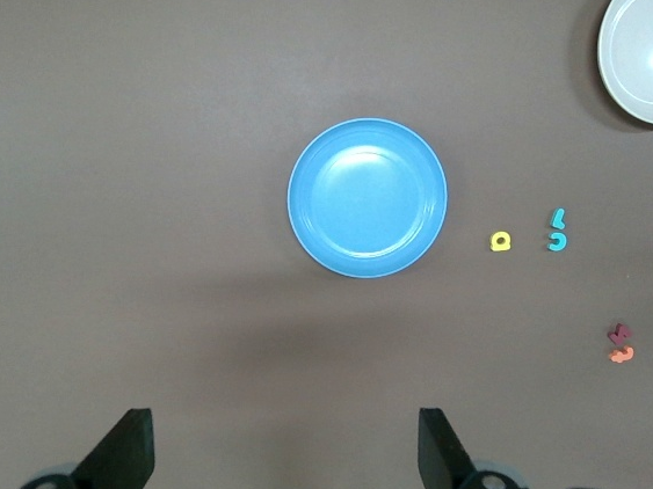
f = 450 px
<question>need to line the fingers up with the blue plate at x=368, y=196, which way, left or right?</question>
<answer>right</answer>
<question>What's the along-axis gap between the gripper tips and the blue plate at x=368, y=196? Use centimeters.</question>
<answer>41.5</answer>
